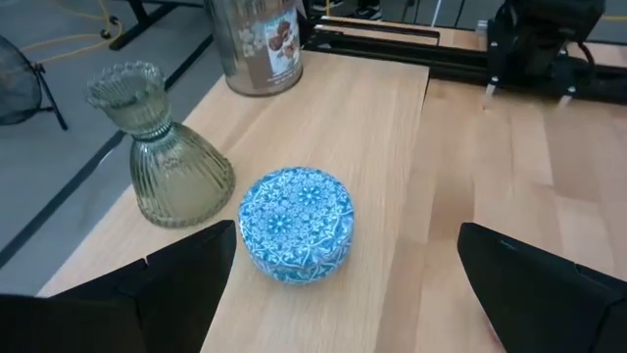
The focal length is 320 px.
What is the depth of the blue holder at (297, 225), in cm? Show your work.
True size ≈ 6.4 cm
Edges: (296, 167), (296, 282)
Size in pixels = 282 - 167 = 115 px
Distance = focal length * true size / size in pixels = 320 * 6.4 / 115 = 17.8 cm
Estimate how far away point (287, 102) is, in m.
0.287
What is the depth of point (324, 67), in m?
0.318
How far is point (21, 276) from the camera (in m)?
1.238
